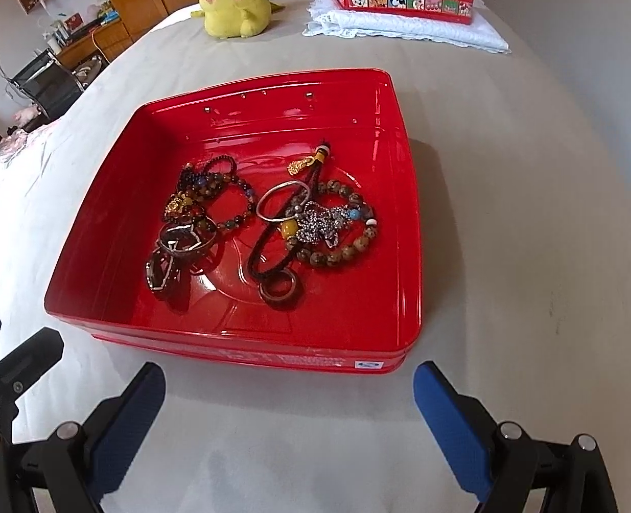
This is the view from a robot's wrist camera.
Please report the distance between the lens and the red tray at pixel column 237, row 349. A rough figure will do. Answer: Around 6 in
Compute the depth of the spot at column 94, row 288 in camera coordinates. A rough figure will do. Answer: Around 9 in
In this picture, how far from the camera is the watch at pixel column 167, row 273? A rough figure will do. Answer: Around 9 in
What is the depth value of the spot at column 180, row 349? A rough figure will do. Answer: Around 7 in
the depth at the spot at column 83, row 207? A rough figure will do. Answer: Around 8 in
Between the spot at column 368, row 37 and the spot at column 45, row 377, which is at greater depth? Answer: The spot at column 368, row 37
